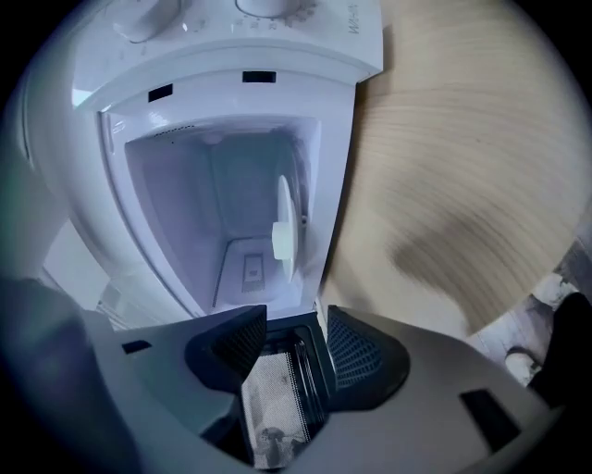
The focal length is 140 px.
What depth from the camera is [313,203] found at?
0.137 m

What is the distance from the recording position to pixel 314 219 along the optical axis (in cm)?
14.8

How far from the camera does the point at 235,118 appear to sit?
0.094 metres

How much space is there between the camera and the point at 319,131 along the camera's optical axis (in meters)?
0.102

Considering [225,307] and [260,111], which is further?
[225,307]

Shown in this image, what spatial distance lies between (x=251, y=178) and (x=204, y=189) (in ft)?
0.381

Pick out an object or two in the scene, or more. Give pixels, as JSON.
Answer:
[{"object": "plate", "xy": [285, 227]}]

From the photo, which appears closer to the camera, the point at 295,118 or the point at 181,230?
the point at 295,118

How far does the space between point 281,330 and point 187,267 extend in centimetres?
19.0

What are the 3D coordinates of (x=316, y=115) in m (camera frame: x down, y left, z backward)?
(-0.100, -0.016, -0.092)

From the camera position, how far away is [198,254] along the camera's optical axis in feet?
0.729

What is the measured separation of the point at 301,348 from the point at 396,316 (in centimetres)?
19.7

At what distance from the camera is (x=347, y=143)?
106mm

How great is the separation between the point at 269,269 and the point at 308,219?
23.5 cm

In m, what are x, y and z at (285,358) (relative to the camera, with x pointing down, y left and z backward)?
(0.211, 0.021, -0.197)

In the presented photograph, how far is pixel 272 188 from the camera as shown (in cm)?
36.1

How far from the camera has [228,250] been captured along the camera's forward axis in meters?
0.371

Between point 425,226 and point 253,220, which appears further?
point 253,220
